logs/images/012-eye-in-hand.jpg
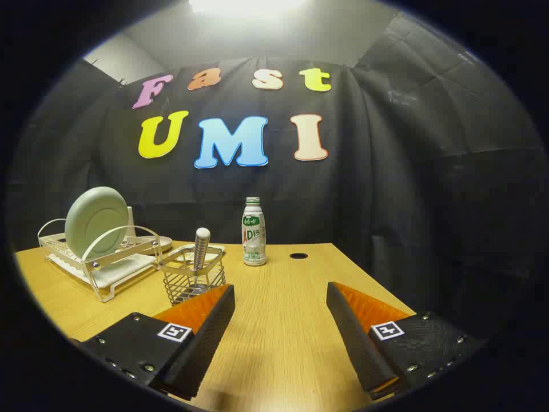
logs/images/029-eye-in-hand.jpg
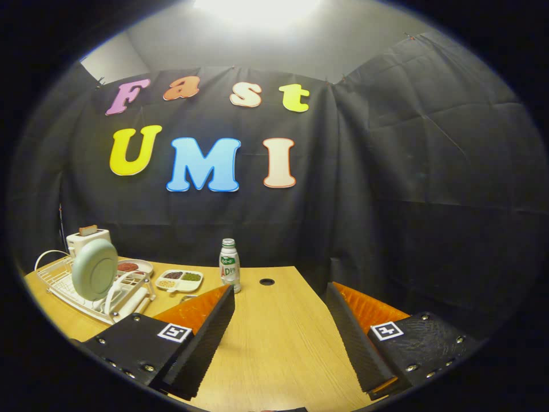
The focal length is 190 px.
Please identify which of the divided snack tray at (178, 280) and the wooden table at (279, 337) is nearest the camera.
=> wooden table
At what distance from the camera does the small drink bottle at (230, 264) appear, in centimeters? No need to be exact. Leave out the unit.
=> 52
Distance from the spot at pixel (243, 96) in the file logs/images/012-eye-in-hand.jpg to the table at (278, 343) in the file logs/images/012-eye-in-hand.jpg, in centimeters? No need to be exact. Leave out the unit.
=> 115
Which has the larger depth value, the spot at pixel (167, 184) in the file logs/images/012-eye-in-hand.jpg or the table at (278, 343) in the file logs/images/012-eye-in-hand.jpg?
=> spot at pixel (167, 184) in the file logs/images/012-eye-in-hand.jpg
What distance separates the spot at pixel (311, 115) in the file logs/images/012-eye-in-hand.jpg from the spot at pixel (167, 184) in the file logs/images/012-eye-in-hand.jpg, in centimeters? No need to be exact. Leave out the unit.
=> 84
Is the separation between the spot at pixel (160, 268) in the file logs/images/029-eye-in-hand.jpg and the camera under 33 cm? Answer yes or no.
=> no
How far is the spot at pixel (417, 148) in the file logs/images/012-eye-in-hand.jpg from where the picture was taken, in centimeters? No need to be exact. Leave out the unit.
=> 55
